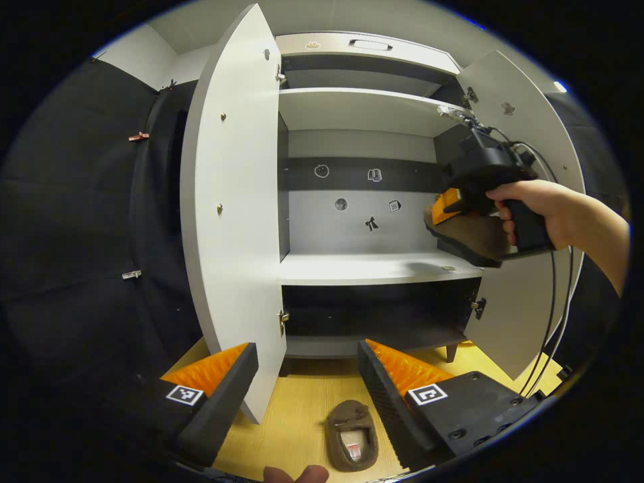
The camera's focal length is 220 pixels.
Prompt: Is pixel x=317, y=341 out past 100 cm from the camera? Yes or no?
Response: No.

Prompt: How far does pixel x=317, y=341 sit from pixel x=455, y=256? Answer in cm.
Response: 46.3 cm.

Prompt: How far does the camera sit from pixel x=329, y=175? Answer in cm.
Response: 63.2 cm.

